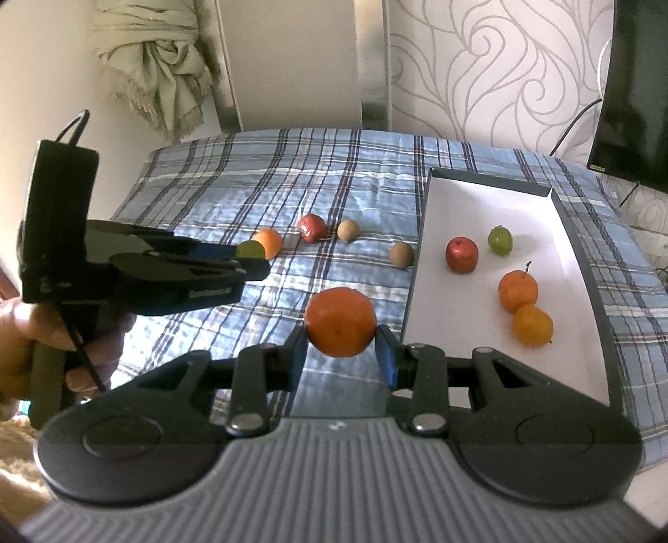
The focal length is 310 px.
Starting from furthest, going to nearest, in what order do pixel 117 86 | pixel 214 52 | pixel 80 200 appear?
pixel 214 52 > pixel 117 86 > pixel 80 200

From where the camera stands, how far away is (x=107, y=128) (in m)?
0.48

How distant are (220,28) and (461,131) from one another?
57.2 cm

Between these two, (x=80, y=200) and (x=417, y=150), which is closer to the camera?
(x=80, y=200)

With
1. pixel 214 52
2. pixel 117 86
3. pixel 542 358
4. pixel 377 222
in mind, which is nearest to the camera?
pixel 542 358

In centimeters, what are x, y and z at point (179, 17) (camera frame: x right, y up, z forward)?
(-31.4, 47.1, 41.2)

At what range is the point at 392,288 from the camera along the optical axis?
0.29m

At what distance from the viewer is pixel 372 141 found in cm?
49.4

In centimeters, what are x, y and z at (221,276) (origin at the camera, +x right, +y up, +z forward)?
(-6.8, -1.2, 17.2)

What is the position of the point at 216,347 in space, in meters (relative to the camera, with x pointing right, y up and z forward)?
(-0.104, -0.078, 0.243)

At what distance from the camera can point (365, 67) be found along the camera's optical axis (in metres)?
0.51

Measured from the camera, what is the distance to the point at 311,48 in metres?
0.51

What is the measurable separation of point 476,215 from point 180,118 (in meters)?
0.60

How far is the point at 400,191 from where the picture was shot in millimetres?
411

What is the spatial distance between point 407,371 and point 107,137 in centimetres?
70.2

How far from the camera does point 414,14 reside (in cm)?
45.5

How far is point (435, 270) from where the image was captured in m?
0.29

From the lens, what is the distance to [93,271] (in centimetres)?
11.6

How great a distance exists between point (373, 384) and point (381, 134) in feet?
1.37

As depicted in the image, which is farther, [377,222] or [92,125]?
[92,125]

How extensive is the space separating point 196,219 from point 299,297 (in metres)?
0.22

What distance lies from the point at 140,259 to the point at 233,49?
593 mm

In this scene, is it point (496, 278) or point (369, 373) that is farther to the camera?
point (496, 278)
